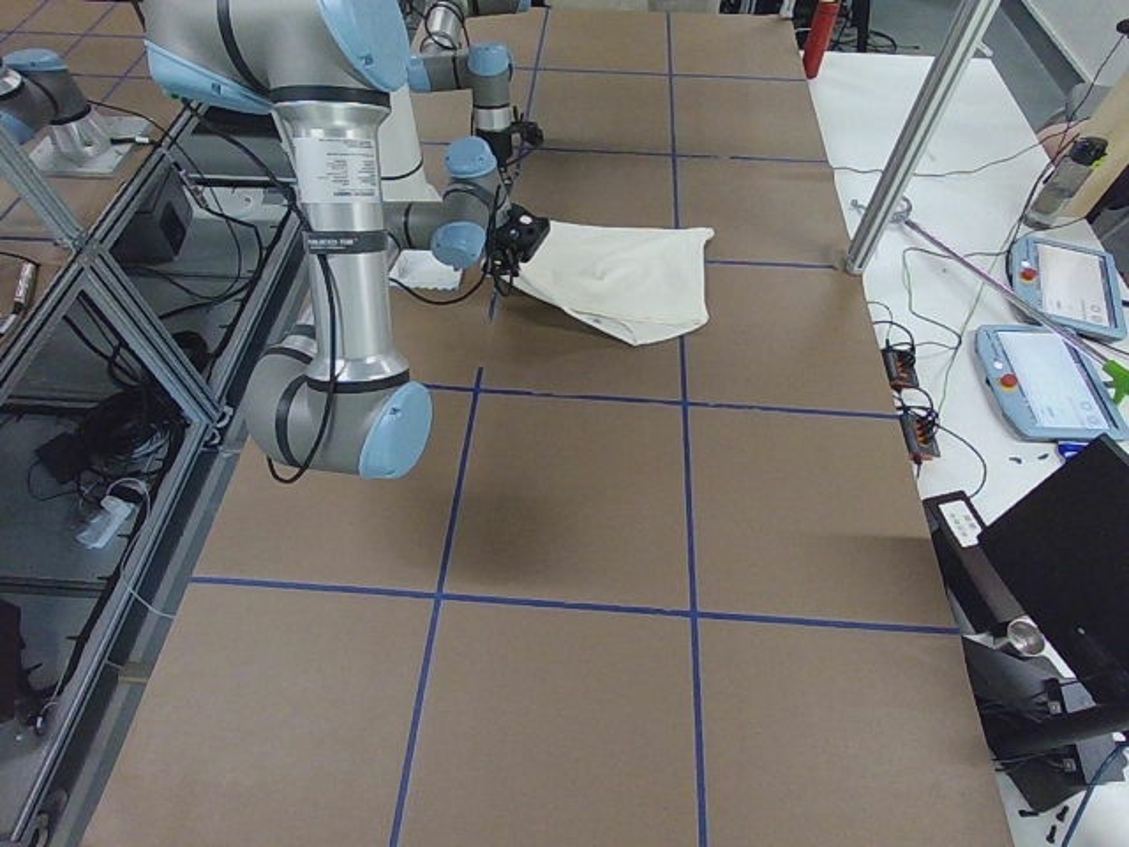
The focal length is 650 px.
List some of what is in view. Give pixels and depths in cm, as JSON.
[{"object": "red fire extinguisher", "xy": [815, 52], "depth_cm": 206.5}]
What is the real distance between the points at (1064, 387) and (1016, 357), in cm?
10.7
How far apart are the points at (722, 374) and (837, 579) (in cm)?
43.4
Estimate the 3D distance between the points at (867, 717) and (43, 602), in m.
2.01
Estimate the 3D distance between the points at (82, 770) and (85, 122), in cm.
164.1
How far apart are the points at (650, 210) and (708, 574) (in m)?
0.91
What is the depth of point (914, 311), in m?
1.52
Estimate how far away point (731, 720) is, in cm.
92.0
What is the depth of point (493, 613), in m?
1.01
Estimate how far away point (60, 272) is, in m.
1.49
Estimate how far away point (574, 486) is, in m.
1.13
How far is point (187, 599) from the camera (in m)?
1.01
